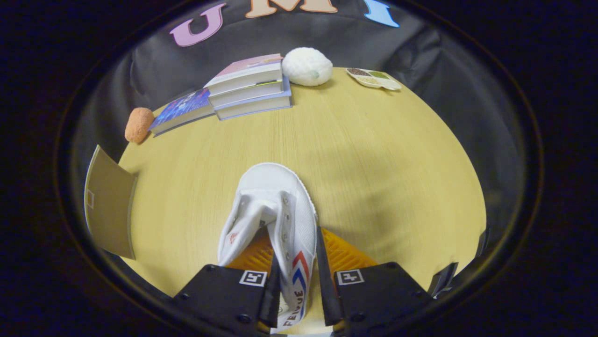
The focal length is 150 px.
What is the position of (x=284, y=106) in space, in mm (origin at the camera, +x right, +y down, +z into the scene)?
(-38, -164, 293)

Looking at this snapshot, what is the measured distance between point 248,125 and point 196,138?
127 mm

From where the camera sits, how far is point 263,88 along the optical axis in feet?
0.84

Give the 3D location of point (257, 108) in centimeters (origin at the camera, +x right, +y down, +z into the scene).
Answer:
(-9.5, -16.0, 28.7)

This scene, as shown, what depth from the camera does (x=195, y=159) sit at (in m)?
0.24

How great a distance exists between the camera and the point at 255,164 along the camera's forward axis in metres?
0.23

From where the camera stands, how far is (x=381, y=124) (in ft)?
0.86

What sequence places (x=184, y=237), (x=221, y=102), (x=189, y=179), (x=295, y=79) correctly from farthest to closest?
(x=295, y=79) → (x=221, y=102) → (x=189, y=179) → (x=184, y=237)

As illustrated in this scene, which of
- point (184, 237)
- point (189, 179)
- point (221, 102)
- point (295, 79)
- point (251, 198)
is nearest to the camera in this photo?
point (251, 198)

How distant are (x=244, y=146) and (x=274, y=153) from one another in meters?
0.06

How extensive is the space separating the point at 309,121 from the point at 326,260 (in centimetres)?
25.3

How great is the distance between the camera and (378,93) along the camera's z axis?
325 mm

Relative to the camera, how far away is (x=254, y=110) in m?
0.29

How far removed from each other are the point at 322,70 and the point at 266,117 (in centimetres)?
18.9

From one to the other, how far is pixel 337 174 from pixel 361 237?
10.4 cm

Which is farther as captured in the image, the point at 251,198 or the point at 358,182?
the point at 358,182

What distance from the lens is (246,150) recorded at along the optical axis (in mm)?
243

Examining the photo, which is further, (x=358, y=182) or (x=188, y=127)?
(x=188, y=127)

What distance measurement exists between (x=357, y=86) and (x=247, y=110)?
30.0cm

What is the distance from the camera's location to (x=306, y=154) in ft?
0.76

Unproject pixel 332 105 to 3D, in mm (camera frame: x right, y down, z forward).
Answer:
(65, -170, 294)

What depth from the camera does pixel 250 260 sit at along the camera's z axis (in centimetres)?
8.5

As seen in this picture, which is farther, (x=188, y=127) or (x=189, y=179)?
(x=188, y=127)
